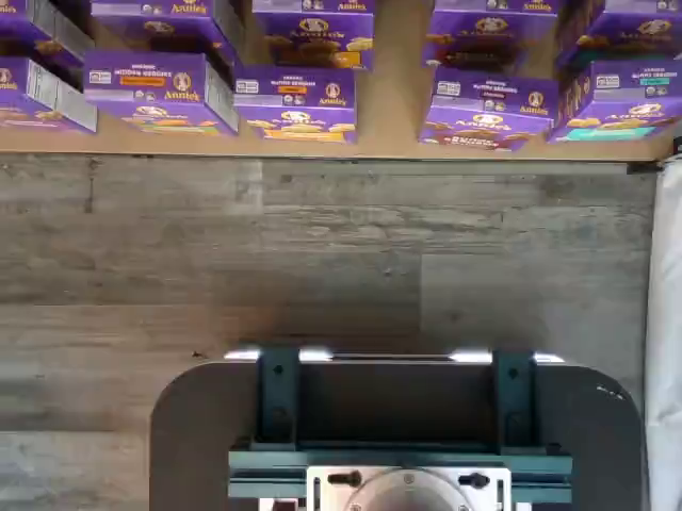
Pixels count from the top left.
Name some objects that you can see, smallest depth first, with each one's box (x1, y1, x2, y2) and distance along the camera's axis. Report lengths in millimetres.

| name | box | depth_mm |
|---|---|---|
| purple snack box | [420, 67, 558, 151] | 712 |
| purple snack box | [550, 60, 682, 142] | 713 |
| purple snack box | [84, 51, 239, 135] | 717 |
| purple snack box | [234, 66, 356, 143] | 720 |
| purple snack box | [556, 0, 682, 67] | 726 |
| purple snack box | [92, 0, 245, 69] | 740 |
| purple snack box | [0, 57, 97, 133] | 752 |
| purple snack box | [423, 0, 562, 66] | 754 |
| purple snack box | [253, 0, 375, 69] | 773 |
| wooden shelf | [0, 0, 671, 161] | 903 |

